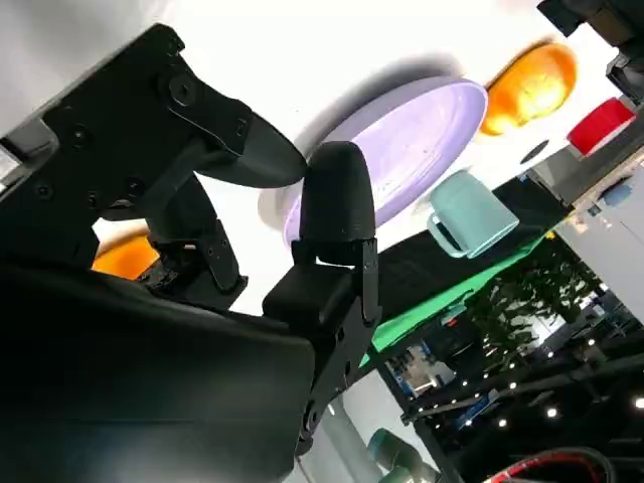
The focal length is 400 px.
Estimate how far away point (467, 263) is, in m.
1.031
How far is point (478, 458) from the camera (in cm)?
378.6
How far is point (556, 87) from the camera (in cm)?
32.9
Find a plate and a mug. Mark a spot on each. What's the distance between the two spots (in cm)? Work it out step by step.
Plate: at (413, 141), depth ≈ 34.5 cm
Mug: at (472, 213), depth ≈ 49.0 cm
Difference across the image ≈ 11.9 cm
Depth difference = 49.0 - 34.5 = 14.5 cm
Distance = √(difference across the image² + depth difference²) = √(11.9² + 14.5²) = 18.8 cm
